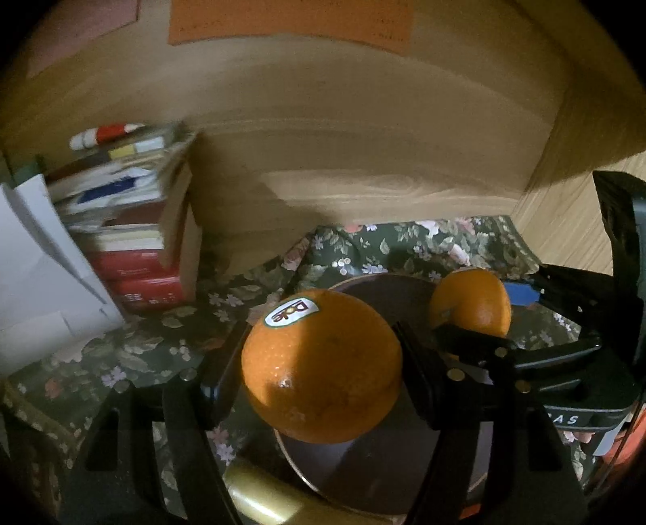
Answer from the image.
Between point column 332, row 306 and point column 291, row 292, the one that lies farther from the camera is point column 291, row 292.
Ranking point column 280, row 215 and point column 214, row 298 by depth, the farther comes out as point column 280, row 215.
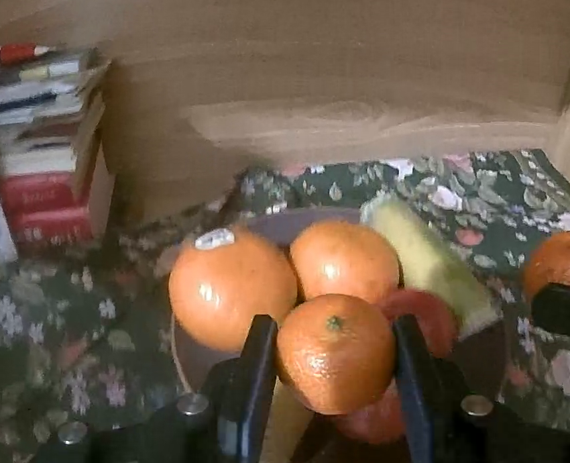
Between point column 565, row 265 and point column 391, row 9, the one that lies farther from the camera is point column 391, row 9.
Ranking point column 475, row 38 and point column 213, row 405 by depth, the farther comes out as point column 475, row 38.
